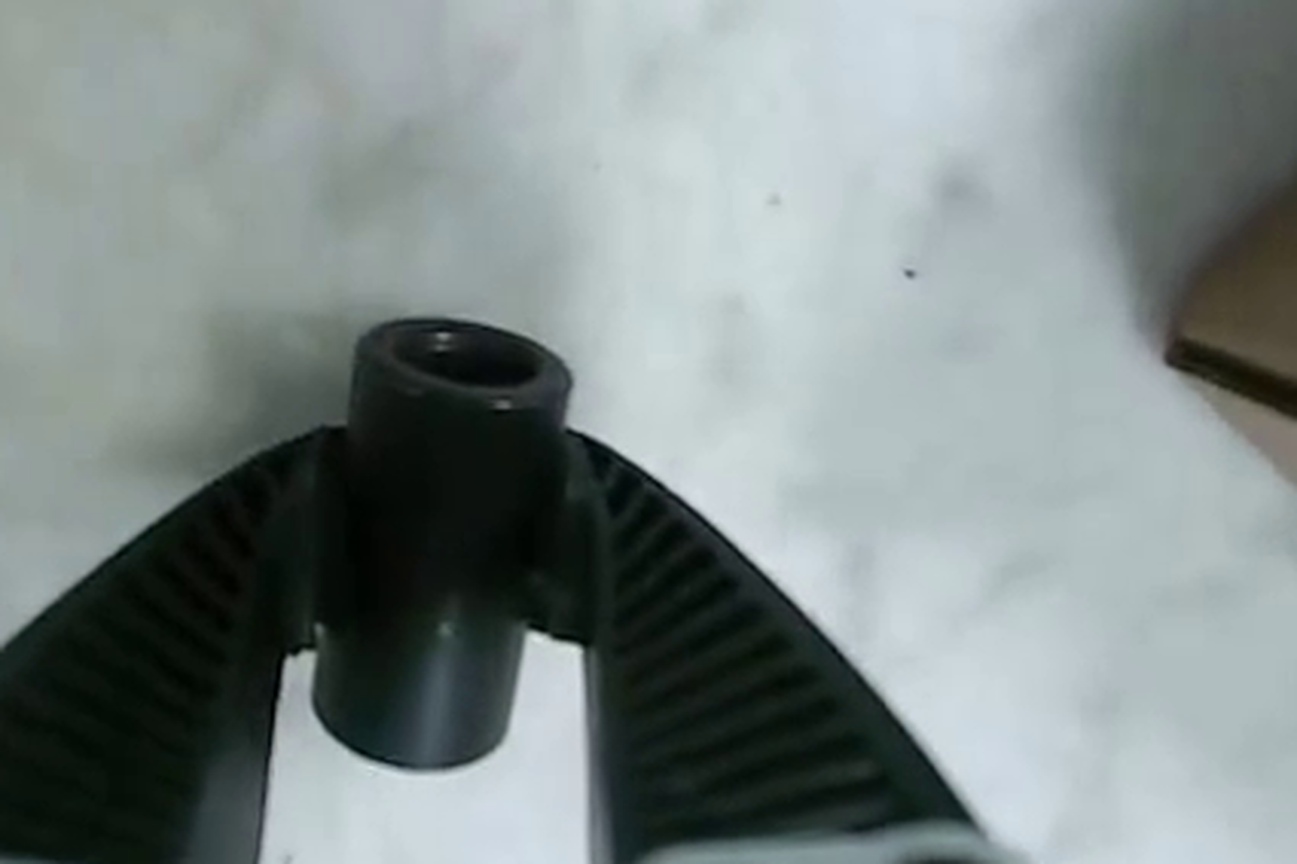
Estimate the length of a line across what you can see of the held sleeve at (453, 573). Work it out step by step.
Physical span ≈ 3.7 cm
Endpoints: (449, 768), (459, 322)
Span in pixels = √((459 - 449)² + (768 - 322)²) = 446 px
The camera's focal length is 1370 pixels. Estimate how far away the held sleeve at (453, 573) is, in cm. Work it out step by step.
Distance = focal length · physical span / span in pixels = 1370 · 3.7 / 446 = 11.4 cm
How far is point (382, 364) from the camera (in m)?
0.109
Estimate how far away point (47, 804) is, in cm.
8.3
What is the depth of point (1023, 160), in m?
0.121
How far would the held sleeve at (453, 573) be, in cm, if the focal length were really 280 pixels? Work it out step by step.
Distance = focal length · physical span / span in pixels = 280 · 3.7 / 446 = 2.3 cm
